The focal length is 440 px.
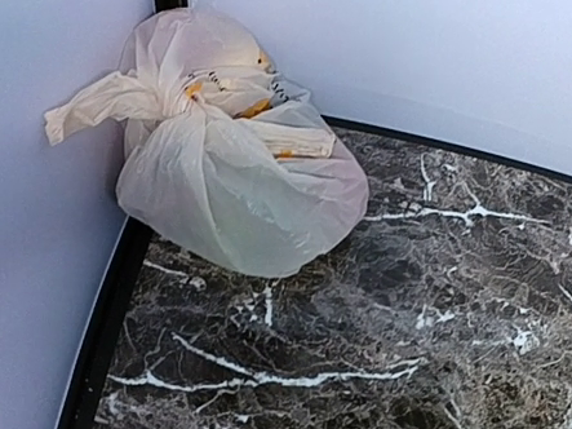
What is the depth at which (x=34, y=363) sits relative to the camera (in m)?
0.303

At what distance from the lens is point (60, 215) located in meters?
0.332

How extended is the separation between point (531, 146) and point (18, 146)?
1.929 ft

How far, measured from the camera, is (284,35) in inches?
19.10

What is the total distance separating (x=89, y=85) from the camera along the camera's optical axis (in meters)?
0.348

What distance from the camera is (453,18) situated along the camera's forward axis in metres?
0.424

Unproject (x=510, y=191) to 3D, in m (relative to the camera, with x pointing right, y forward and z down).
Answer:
(0.284, 0.511, -0.030)

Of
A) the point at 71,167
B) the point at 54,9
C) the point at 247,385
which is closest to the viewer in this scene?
the point at 54,9

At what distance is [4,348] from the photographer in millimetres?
264

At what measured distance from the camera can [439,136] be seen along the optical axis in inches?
22.10

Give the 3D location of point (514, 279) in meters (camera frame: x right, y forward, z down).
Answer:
(0.252, 0.442, 0.071)

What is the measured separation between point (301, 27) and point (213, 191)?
0.243m

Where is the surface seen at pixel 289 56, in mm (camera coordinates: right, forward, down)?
(4, 507, -189)

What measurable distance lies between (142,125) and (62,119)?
88 mm

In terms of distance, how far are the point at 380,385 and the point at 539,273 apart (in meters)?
0.236

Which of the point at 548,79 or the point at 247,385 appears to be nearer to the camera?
the point at 247,385

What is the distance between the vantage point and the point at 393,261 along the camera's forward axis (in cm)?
44.5

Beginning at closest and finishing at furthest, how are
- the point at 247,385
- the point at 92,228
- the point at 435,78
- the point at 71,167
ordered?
1. the point at 71,167
2. the point at 247,385
3. the point at 92,228
4. the point at 435,78

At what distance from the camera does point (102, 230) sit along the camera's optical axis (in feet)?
1.359

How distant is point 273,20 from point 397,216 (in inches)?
10.29

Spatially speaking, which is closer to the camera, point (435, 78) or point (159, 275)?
point (159, 275)

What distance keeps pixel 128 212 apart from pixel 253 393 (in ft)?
0.658

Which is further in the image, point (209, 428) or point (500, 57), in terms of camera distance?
point (500, 57)
